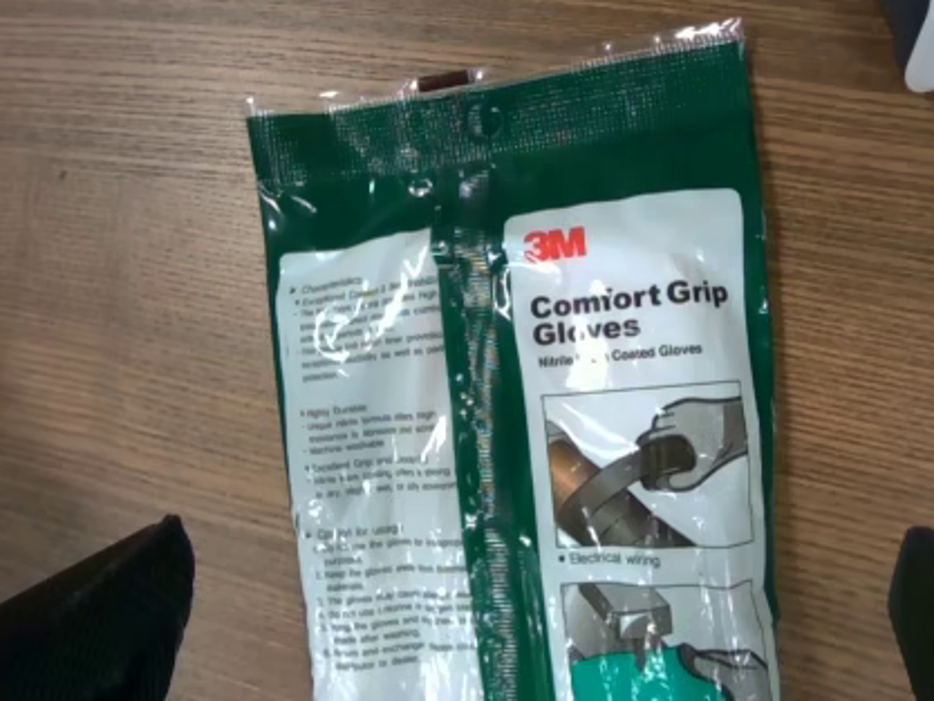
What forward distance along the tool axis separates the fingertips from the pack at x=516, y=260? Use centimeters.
10.4 cm.

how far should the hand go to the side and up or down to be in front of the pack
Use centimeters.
0.7 cm to the left and 0.1 cm up.

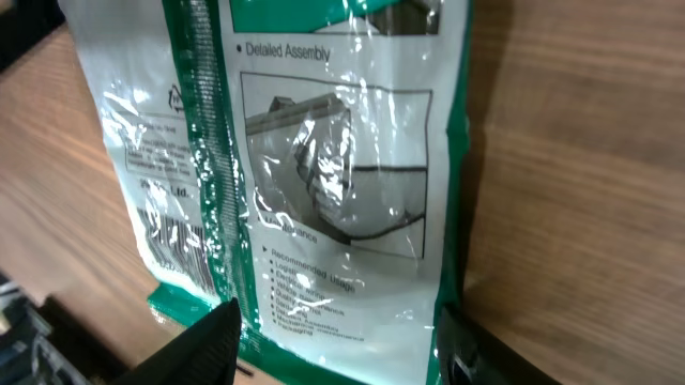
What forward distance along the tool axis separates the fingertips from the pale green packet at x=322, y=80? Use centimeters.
1.2 cm.

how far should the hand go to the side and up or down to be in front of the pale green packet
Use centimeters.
0.4 cm to the left and 6.1 cm up.

